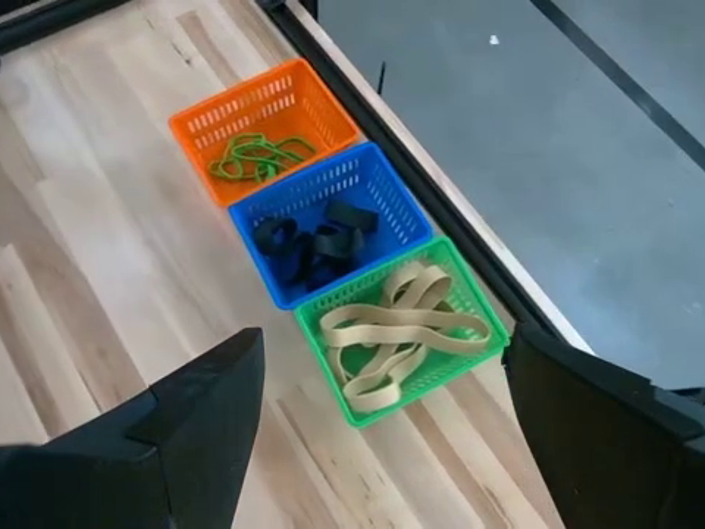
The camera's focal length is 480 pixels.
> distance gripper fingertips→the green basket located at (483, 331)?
13.2 inches.
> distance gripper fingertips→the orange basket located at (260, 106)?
17.6 inches.
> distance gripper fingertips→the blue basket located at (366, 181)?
15.6 inches.
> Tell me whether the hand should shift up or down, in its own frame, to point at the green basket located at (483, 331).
Down.
